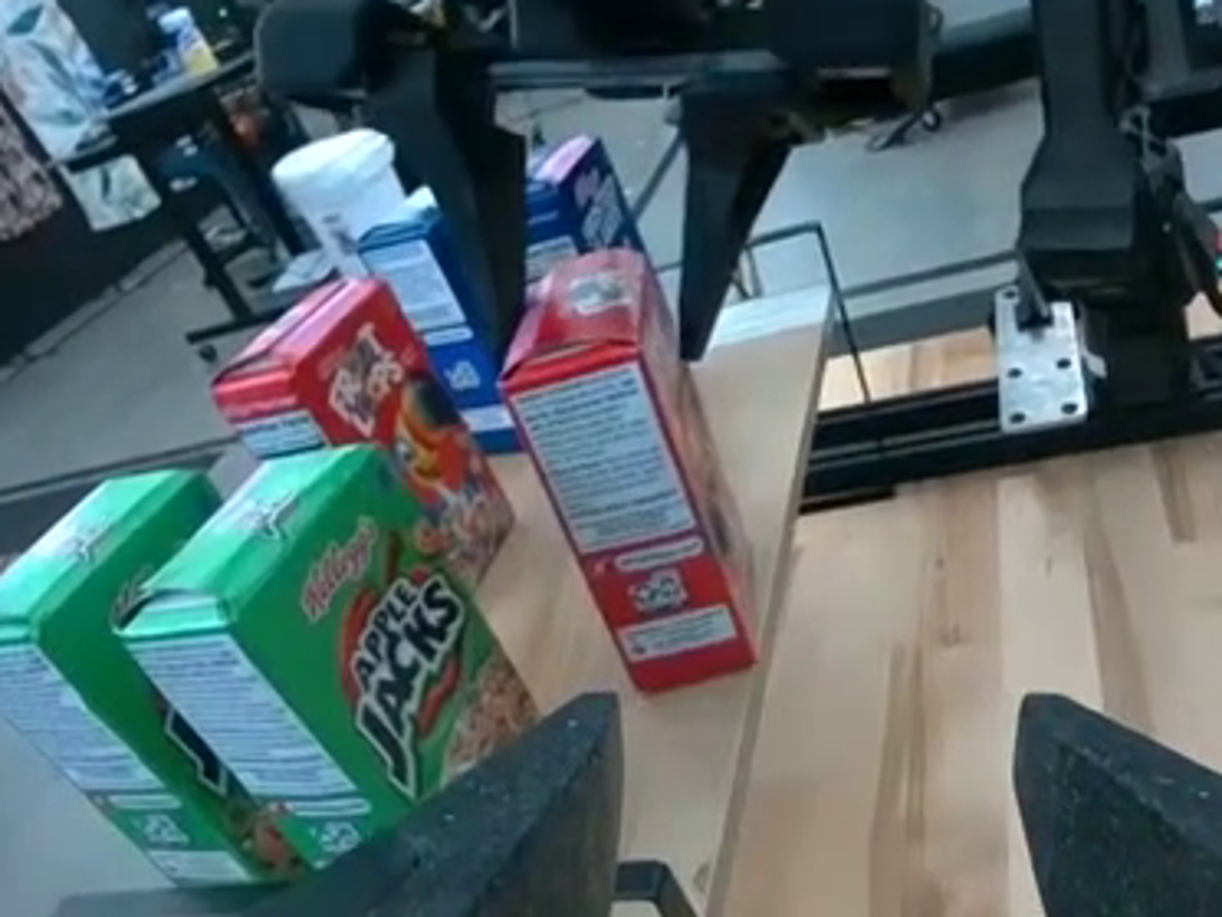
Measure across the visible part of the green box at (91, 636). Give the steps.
Physical size: about 10.2 cm
Endpoints: (65, 514), (138, 845)
Size in the image = sqrt((138 - 65)^2 + (845 - 514)^2) = 339 px
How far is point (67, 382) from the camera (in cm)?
464.3
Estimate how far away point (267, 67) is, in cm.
29.5
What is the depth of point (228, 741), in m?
0.268
